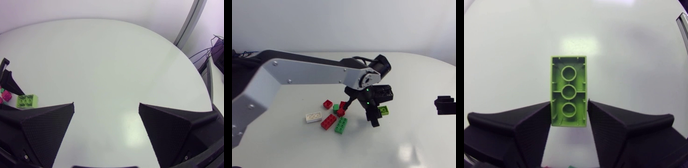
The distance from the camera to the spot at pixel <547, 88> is 7.0 in.
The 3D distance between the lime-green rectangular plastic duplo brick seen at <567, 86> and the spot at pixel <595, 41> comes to 4.8 in.
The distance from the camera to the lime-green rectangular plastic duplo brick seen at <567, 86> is 3.9 in.
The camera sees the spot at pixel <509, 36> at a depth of 8.0 in.
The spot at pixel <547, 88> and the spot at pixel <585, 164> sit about 5.6 in from each other.
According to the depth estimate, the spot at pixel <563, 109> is 3.9 in from the camera.
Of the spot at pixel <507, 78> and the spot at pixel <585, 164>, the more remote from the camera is the spot at pixel <507, 78>.
